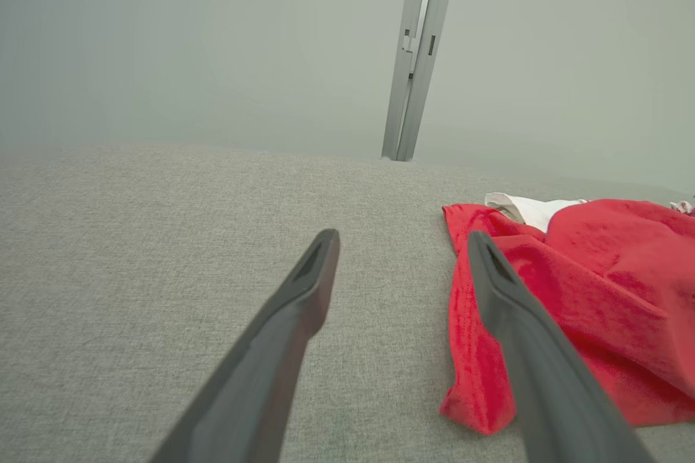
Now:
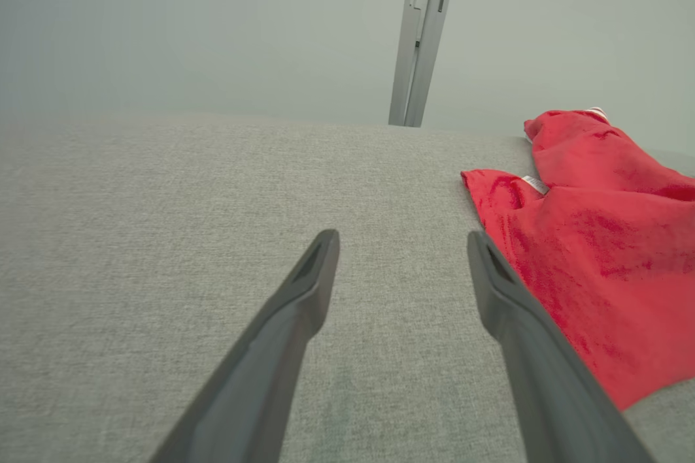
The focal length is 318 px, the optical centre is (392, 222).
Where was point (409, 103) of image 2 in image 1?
[401, 136]
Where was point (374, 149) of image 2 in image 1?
[364, 184]
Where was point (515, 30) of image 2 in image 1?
[500, 71]
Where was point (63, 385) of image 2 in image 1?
[76, 396]
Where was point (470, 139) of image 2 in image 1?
[454, 174]
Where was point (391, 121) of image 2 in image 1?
[384, 153]
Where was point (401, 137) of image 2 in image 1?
[389, 172]
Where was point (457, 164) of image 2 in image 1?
[439, 198]
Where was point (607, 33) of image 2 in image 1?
[586, 75]
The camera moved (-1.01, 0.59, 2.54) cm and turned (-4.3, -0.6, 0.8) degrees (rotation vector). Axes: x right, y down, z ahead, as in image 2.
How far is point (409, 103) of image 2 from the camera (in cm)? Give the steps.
In image 1: (401, 136)
Lens distortion: small
Without the rotation = (401, 136) rotated by (4.3, 0.6, -0.8) degrees = (403, 110)
Disparity in y = 110 - 103 = 7 px, too small to triangulate
Estimated depth: about 68.1 cm
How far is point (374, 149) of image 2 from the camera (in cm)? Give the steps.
In image 1: (364, 184)
Lens distortion: small
Without the rotation = (364, 184) rotated by (4.3, 0.6, -0.8) degrees = (366, 160)
Disparity in y = 160 - 149 = 11 px
Pixels from centre = 160 - 222 = -62 px
Depth = (focal length * move down - pixels from centre * move ahead) / disparity = (318 * 0.59 - (-62) * 2.54) / 11 = (187.62 - (-157.48)) / 11 = 345.1 / 11 = 31.4 cm
